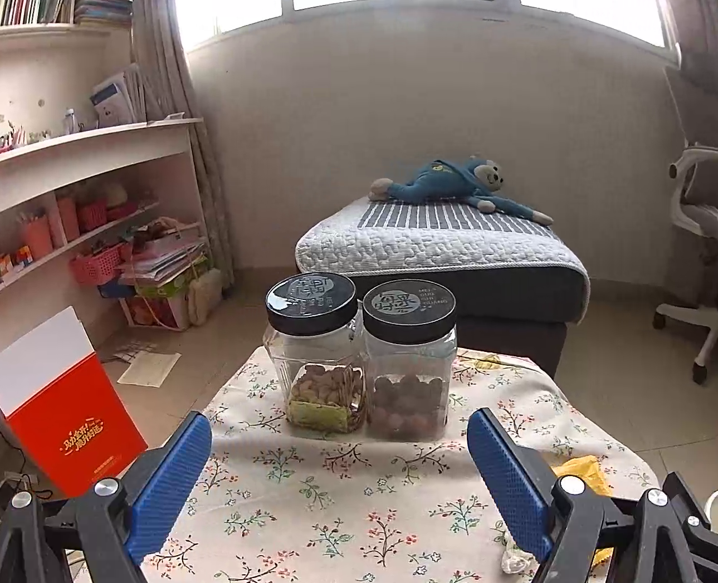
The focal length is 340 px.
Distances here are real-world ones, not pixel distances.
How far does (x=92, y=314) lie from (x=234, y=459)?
1.15 metres

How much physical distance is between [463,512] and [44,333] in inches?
27.39

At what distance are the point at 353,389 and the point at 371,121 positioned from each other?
0.98 m

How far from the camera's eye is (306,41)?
959 millimetres

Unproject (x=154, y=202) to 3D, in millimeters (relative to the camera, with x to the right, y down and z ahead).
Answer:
(-799, -370, 1159)

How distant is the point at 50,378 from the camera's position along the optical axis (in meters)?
0.42

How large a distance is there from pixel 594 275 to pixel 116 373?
69.58 inches

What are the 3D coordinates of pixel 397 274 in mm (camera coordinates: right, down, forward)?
(67, -31, 602)

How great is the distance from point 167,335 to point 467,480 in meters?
1.13

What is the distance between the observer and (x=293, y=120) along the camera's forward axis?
1.10m

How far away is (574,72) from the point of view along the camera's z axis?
32.44 inches

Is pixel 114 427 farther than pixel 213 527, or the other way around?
pixel 114 427

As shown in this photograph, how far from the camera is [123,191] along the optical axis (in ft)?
3.25

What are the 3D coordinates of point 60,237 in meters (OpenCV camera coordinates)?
(-0.905, -0.195, 0.751)

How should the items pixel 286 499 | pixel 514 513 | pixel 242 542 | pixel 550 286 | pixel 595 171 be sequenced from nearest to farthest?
1. pixel 514 513
2. pixel 242 542
3. pixel 286 499
4. pixel 550 286
5. pixel 595 171

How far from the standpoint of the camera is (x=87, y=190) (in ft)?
2.92

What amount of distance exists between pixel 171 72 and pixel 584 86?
1438 mm

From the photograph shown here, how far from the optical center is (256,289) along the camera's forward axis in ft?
4.53

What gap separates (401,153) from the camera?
109.2cm

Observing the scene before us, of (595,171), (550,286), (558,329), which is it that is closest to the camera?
(550,286)

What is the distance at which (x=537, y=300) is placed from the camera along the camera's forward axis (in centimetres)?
56.4

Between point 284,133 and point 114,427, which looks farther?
point 284,133
